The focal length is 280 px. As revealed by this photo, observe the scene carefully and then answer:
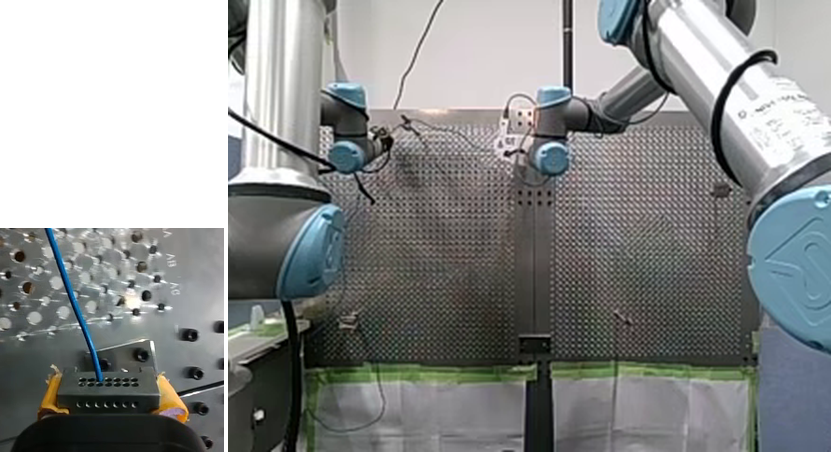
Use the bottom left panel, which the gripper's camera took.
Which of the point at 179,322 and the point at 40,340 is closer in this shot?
the point at 40,340

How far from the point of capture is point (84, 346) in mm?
198

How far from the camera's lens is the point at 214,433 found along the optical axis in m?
0.23

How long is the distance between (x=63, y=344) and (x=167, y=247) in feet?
0.33

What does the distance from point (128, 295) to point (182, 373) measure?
74 mm

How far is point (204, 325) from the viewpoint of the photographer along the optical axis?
0.717 ft

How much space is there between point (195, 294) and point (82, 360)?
0.319ft

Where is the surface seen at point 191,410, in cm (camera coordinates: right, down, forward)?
(6.4, 5.6, 22.6)

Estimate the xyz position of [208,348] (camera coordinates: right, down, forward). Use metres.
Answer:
(0.075, 0.007, 0.222)

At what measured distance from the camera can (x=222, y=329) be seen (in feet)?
0.72

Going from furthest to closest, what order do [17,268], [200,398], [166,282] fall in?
1. [200,398]
2. [166,282]
3. [17,268]

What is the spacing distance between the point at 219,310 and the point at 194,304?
22 mm

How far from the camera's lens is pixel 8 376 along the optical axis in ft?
0.62

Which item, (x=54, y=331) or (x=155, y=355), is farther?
(x=155, y=355)

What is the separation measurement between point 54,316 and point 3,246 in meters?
0.05

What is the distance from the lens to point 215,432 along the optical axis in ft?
0.77

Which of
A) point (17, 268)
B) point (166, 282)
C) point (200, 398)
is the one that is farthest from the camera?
point (200, 398)

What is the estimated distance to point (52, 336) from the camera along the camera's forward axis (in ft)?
0.63

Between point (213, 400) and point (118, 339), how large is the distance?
9.5 centimetres

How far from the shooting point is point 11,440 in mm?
195

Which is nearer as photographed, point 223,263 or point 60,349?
point 60,349

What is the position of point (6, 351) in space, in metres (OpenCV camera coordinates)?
(-0.070, 0.008, 0.186)

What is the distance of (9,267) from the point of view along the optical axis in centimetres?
17.9
